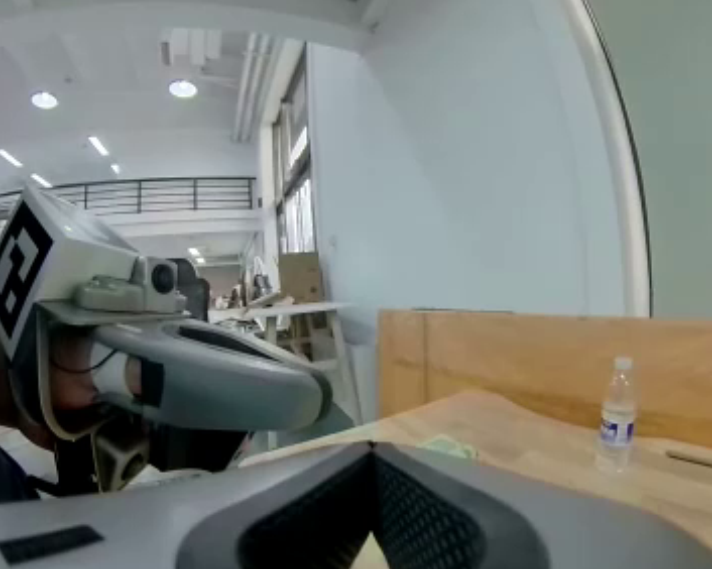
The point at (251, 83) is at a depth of 17.3 ft.
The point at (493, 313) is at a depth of 3.2 ft.
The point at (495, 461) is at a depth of 1.8 ft.
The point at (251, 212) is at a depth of 19.7 ft.
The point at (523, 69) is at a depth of 2.7 ft.
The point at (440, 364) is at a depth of 4.0 ft.
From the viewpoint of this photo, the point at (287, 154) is 17.2 ft away.
